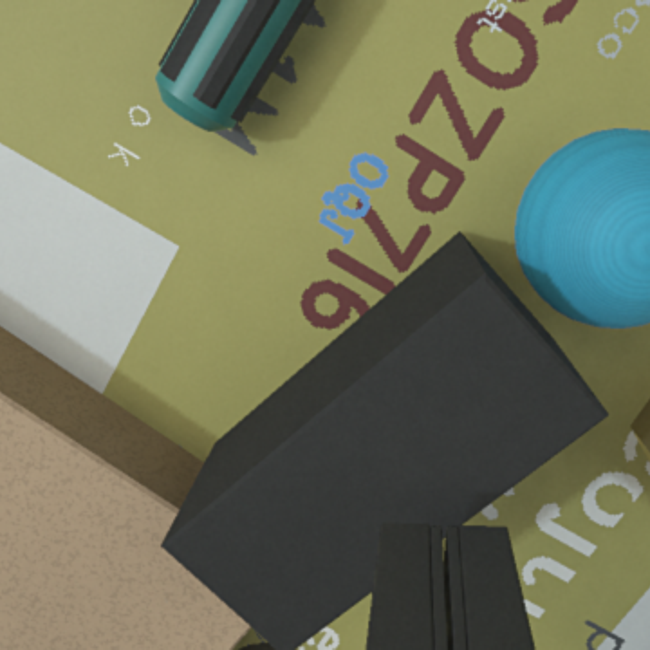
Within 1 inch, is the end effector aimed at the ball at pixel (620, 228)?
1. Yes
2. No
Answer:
2. No
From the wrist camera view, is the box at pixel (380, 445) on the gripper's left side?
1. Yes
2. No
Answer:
1. Yes
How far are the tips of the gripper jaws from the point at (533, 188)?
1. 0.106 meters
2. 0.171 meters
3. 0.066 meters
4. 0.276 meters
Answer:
3. 0.066 meters
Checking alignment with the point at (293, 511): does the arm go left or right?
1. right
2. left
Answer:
2. left
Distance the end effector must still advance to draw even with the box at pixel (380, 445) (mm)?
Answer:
18 millimeters.
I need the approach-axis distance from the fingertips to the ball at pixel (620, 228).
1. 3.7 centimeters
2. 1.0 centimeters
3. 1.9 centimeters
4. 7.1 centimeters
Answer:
1. 3.7 centimeters
